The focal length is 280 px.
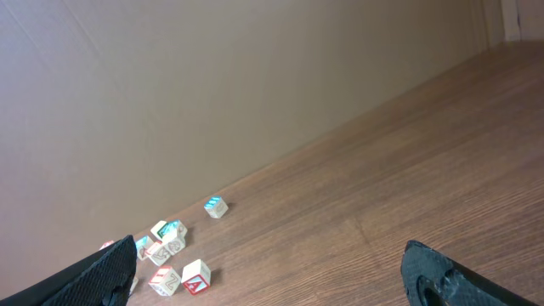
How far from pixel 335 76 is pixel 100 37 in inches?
18.50

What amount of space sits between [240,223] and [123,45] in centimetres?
40.7

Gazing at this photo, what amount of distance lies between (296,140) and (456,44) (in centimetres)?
39.7

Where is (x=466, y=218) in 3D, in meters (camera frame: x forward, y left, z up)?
(0.284, -0.205, -0.069)

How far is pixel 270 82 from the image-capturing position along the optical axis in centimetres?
57.8

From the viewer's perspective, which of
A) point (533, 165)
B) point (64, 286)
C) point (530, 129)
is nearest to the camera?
point (64, 286)

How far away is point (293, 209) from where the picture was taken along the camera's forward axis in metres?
0.447

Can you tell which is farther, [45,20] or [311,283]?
[45,20]

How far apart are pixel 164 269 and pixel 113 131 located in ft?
1.075

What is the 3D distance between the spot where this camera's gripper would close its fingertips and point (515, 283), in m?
0.241

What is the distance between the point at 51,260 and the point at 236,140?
1.887ft

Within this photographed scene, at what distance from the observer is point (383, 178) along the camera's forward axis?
0.400 metres

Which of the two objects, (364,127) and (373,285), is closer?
(373,285)

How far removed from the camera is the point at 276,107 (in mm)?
599

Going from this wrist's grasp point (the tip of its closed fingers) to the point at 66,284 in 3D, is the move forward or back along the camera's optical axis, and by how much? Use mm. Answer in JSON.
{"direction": "back", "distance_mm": 31}

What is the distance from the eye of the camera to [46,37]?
1.685ft

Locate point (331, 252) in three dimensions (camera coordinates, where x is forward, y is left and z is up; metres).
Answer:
(0.333, -0.075, -0.122)

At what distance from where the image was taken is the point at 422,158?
0.397 meters

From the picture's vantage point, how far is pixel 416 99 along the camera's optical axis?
556mm

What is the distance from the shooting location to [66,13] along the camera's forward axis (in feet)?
1.650

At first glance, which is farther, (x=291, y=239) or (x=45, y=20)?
(x=45, y=20)

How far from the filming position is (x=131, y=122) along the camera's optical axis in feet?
1.918

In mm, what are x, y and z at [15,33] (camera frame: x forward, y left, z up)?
(507, 470, 220)

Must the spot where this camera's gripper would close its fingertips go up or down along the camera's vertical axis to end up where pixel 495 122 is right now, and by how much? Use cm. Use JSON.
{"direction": "up", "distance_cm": 7.7}

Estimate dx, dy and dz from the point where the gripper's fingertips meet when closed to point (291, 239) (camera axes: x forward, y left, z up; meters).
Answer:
(0.293, -0.031, -0.088)

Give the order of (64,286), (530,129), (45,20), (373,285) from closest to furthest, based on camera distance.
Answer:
(64,286), (373,285), (530,129), (45,20)

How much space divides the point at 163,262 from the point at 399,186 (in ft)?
1.381
